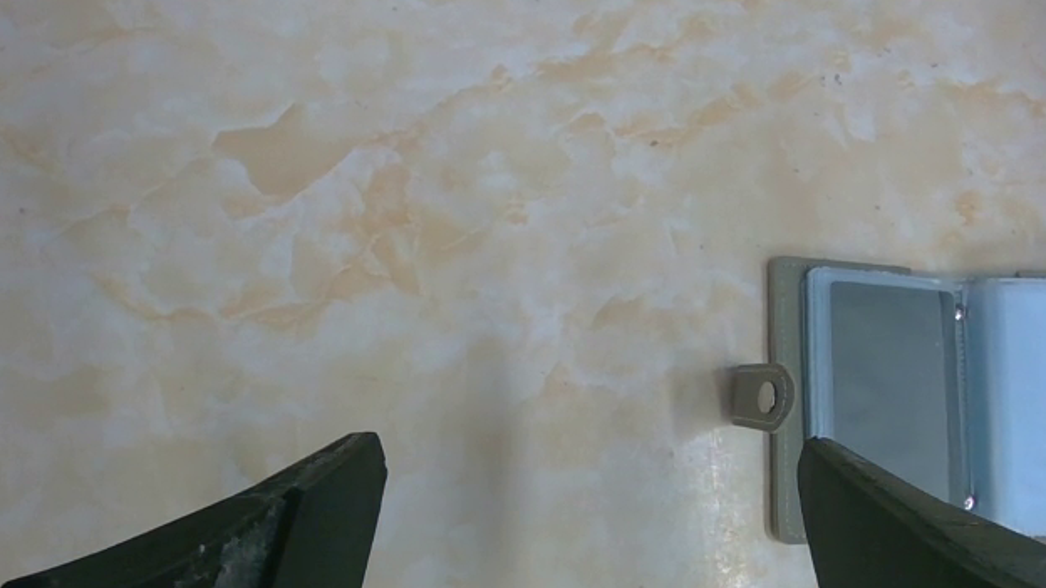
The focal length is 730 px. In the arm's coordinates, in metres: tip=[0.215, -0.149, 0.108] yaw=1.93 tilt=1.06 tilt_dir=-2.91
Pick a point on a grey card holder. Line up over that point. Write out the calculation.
Grey card holder: at (989, 381)
Where the gripper would land: (522, 472)
Offset right in the picture ≈ 0.172 m
Offset up in the picture ≈ 0.034 m
Picture right, in the arm's axes = (cos(yaw), sin(yaw)) = (cos(1.93), sin(1.93)) = (-0.352, 0.936)
Picture up, in the arm's axes = (-sin(yaw), cos(yaw)) = (-0.936, -0.352)
Move = offset right · picture right + offset up · picture up = 0.172 · (-0.352, 0.936) + 0.034 · (-0.936, -0.352) = (-0.092, 0.149) m
New position = tip + move = (0.215, -0.149) + (-0.092, 0.149) = (0.123, 0.000) m
Distance to move = √((-0.092)² + 0.149²) = 0.175 m
Already lined up (within 0.02 m)? 0.175 ≥ 0.02, so no
